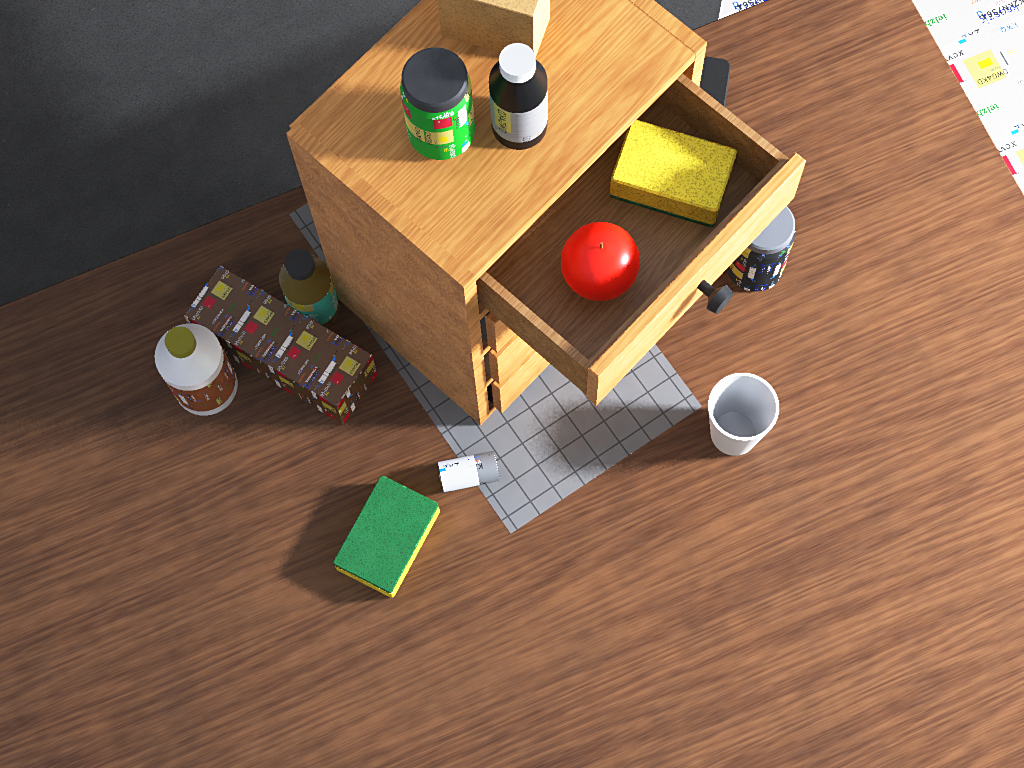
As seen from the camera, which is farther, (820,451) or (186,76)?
(186,76)

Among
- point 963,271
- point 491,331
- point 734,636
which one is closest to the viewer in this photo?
point 491,331

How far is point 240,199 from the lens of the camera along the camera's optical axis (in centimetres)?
271.0

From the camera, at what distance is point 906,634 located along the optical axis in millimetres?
1827

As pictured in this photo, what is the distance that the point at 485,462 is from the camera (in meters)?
1.859

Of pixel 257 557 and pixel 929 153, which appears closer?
pixel 257 557

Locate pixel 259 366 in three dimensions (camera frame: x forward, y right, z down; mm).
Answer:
(1889, -271, -19)

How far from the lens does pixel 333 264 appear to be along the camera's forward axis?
6.018 ft

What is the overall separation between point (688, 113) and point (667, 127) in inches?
1.11

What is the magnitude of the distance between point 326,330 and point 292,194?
20.7cm

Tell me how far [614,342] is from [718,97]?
0.598 m

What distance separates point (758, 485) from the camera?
1880mm

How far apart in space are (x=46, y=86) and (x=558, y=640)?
979 mm

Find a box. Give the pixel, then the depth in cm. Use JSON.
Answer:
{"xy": [284, 345], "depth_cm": 186.7}

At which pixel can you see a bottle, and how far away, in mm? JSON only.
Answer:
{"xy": [309, 287], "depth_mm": 1843}

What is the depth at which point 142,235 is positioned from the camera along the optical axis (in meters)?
2.683

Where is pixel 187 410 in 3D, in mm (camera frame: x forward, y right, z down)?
(1916, -353, 29)

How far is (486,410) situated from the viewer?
6.170 feet

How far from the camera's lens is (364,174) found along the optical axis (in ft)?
5.081
